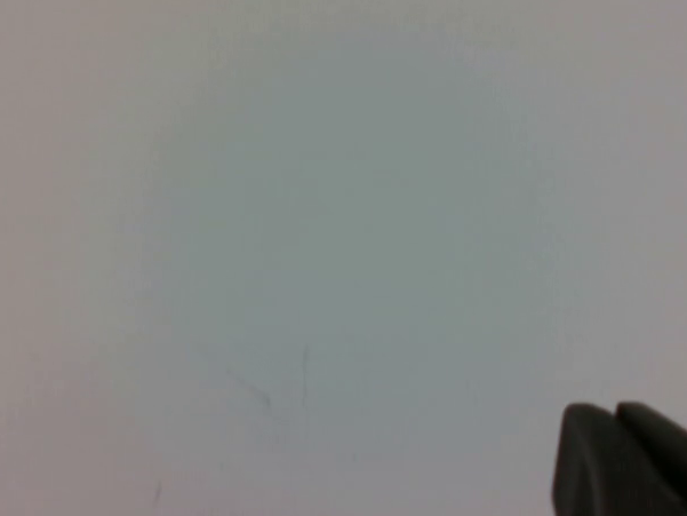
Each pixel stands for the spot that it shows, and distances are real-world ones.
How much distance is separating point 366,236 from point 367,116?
2.40 inches

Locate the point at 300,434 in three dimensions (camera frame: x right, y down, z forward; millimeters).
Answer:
(-23, 95, 374)

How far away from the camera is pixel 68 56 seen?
0.36 meters

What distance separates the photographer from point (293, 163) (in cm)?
35.7

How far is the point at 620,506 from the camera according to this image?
84mm

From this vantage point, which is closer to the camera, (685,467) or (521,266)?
(685,467)

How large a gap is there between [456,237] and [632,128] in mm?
101

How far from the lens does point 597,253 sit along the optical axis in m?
0.36

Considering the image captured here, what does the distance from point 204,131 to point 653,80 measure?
22.6 centimetres

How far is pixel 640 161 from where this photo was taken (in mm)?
353

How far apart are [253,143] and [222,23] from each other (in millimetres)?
61

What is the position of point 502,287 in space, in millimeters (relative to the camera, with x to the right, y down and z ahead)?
(82, 15, 360)

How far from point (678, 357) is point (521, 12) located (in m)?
0.19

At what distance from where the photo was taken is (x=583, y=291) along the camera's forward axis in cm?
36.0

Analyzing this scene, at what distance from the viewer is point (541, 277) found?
0.36 metres

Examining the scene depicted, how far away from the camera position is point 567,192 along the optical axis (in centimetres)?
35.5

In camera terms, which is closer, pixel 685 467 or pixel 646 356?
pixel 685 467

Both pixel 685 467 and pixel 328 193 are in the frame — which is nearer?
pixel 685 467

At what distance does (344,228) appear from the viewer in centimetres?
36.0

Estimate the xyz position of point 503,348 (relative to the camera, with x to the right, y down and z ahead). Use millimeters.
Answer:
(84, 47, 364)

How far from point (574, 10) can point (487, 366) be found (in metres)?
0.18
